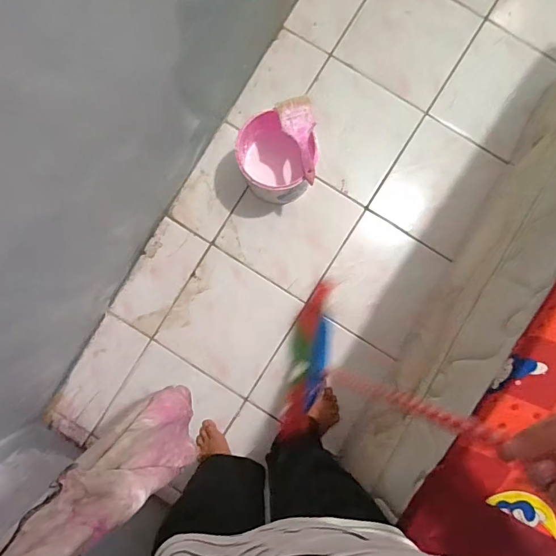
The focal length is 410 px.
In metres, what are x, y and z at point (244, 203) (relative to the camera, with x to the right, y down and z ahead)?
(-0.084, -0.188, 1.034)

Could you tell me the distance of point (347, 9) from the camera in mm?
1024

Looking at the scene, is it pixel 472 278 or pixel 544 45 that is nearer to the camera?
pixel 472 278

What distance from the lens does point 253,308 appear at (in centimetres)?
104.2

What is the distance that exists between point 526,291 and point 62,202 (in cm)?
75.9

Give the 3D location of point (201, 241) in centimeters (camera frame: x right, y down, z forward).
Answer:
(-19.3, -9.3, 103.5)

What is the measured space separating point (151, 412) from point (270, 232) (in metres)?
0.531

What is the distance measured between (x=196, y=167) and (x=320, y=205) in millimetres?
327

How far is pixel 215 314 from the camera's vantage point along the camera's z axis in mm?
1042

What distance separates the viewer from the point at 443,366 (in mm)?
720

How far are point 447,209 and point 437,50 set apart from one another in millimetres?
393

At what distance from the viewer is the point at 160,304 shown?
1.080 meters

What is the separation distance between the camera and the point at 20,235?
652mm

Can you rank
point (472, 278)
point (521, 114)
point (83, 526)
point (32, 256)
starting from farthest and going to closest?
point (521, 114)
point (472, 278)
point (32, 256)
point (83, 526)

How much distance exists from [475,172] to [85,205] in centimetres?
88.7

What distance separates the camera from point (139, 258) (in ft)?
3.351

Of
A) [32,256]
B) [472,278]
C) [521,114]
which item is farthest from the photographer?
[521,114]

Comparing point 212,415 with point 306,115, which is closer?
point 306,115

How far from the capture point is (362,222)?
3.350 feet

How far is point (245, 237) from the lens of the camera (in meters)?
1.031

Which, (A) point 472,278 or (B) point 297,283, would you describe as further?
(B) point 297,283

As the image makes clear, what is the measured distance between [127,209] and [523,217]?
795 millimetres

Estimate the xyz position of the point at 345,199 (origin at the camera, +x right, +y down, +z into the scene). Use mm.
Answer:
(169, -196, 1026)
